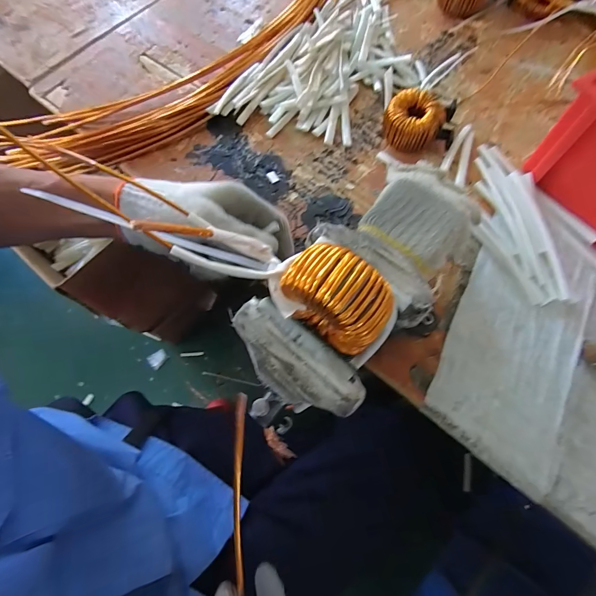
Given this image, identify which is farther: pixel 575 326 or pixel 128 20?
pixel 128 20

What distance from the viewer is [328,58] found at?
479mm

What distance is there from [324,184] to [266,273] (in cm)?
25.7

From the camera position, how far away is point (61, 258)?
81.1 cm

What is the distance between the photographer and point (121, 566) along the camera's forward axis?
0.302m

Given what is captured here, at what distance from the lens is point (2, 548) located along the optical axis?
23.3 cm

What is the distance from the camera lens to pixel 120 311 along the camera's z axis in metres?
0.848

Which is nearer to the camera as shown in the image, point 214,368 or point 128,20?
point 128,20

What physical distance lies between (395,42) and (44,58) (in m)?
0.579

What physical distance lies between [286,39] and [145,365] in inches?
41.96

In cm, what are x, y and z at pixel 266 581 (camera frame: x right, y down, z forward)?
(-2.6, 23.1, 26.8)

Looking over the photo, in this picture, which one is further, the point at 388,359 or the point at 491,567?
the point at 491,567

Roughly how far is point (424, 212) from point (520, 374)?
0.641ft

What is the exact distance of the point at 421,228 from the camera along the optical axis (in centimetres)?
26.9

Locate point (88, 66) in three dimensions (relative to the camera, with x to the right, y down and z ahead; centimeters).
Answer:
(-33.9, -37.5, 53.2)

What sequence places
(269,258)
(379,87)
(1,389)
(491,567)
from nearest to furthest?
(269,258) < (1,389) < (379,87) < (491,567)

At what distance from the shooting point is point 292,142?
0.457 meters

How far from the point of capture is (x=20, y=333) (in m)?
1.211

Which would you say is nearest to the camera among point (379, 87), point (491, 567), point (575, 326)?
point (575, 326)

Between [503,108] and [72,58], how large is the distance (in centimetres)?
67.3

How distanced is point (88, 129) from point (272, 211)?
38.3cm

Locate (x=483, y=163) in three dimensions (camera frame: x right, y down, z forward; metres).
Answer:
(0.237, -0.172, 0.420)

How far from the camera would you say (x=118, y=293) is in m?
0.787
